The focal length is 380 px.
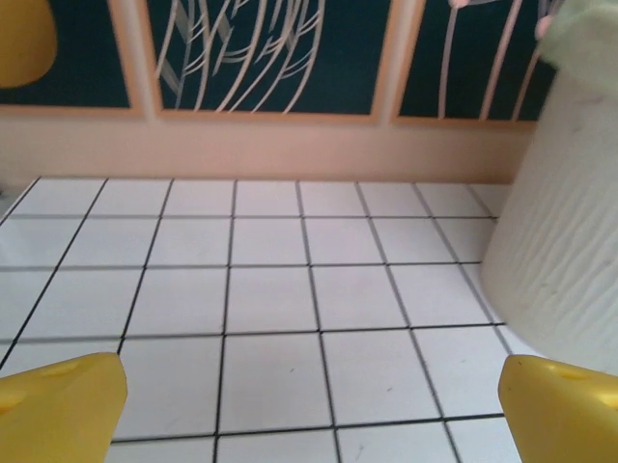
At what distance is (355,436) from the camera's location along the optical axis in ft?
1.059

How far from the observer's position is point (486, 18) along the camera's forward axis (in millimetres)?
515

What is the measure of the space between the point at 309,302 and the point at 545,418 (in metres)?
0.361

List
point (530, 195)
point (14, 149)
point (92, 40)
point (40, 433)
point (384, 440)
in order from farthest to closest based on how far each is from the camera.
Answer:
1. point (14, 149)
2. point (92, 40)
3. point (530, 195)
4. point (384, 440)
5. point (40, 433)

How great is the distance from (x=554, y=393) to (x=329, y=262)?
0.413 meters

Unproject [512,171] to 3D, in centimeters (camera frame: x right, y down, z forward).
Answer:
(36.8, -11.2, 68.1)

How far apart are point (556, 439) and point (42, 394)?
99 mm

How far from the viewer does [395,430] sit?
32.9cm

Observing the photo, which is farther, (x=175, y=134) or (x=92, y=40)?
(x=175, y=134)

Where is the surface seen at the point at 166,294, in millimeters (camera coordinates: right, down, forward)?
(-157, 68, 426)

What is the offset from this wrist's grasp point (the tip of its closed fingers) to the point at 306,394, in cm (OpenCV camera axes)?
(-0.2, 11.4, 25.5)

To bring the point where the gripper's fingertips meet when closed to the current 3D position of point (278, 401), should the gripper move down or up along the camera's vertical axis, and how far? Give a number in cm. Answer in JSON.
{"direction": "down", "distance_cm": 11.7}

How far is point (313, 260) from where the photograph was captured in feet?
1.599

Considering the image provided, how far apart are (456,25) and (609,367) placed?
450 millimetres

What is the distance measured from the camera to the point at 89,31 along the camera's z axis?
0.470m

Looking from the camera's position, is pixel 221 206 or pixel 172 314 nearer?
pixel 172 314

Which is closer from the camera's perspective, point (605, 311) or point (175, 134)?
point (605, 311)

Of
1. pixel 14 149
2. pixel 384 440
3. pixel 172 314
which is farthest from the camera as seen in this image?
pixel 14 149

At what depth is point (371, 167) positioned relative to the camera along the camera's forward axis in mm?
641

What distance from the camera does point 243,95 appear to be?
542mm

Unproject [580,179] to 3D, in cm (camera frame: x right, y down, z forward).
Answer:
(22.2, -4.4, 30.7)

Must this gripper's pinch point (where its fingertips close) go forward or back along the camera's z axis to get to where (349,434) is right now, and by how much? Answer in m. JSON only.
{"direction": "forward", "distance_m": 0.230}

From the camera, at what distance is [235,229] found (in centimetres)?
52.5

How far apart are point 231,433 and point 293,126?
0.425 meters

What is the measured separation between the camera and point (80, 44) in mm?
478

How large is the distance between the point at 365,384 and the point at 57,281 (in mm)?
356

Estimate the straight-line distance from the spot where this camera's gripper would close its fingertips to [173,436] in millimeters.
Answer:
278
